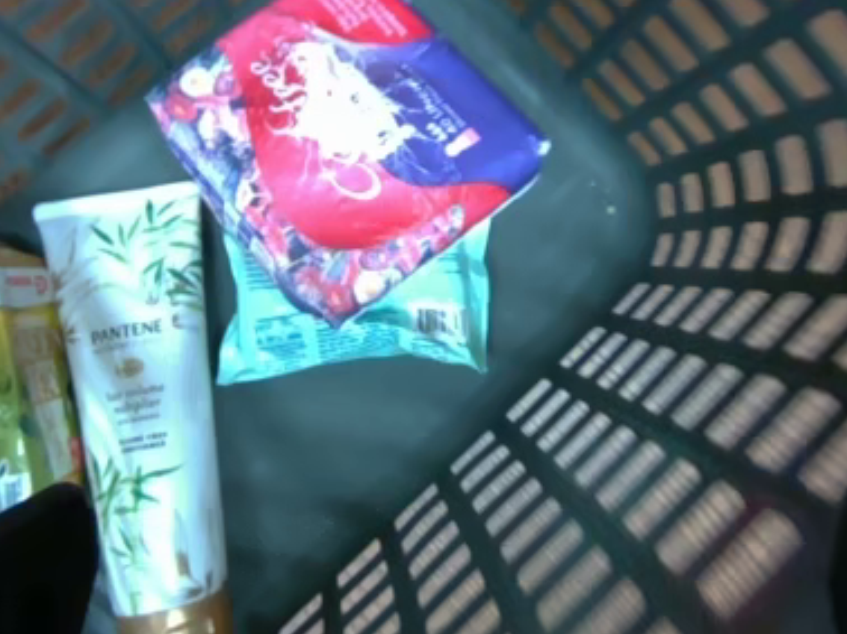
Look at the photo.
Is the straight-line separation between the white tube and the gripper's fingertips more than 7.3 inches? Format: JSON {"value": true}
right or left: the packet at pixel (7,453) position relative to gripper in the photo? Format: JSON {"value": "left"}
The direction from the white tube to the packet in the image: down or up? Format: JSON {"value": "down"}
